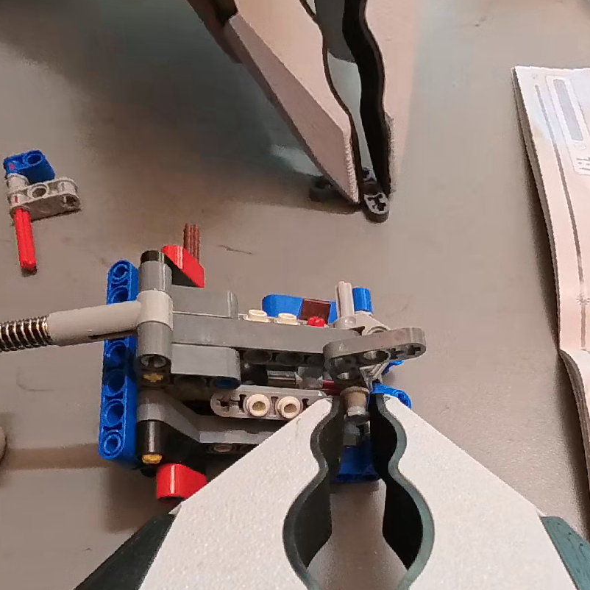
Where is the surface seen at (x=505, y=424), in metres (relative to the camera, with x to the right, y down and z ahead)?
(0.063, 0.038, 0.168)

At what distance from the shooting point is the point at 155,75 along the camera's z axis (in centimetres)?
27.6

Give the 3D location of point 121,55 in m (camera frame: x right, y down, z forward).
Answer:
(-0.068, -0.090, 0.284)

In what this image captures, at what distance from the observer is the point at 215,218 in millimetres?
227

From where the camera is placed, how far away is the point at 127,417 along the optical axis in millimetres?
141

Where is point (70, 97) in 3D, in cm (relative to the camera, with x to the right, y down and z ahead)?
(-8.5, -7.0, 27.1)

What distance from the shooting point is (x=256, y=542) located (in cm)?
8.3

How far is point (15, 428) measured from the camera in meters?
0.180

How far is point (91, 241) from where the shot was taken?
0.735ft

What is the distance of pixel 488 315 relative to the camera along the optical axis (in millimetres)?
192

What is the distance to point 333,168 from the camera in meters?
0.217

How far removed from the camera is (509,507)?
3.45 inches
